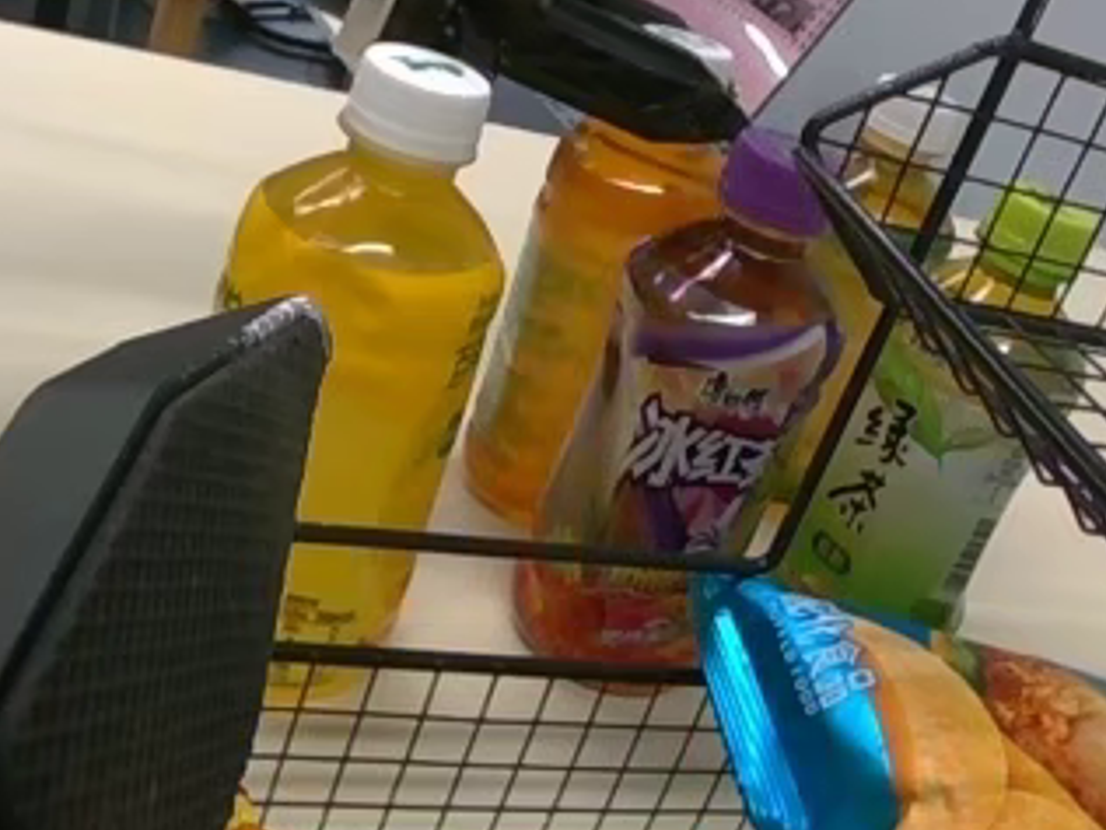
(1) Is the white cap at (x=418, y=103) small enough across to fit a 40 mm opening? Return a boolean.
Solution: true
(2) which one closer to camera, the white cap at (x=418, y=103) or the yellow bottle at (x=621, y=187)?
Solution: the white cap
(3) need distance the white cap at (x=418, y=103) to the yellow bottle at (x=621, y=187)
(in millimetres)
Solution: 88 mm
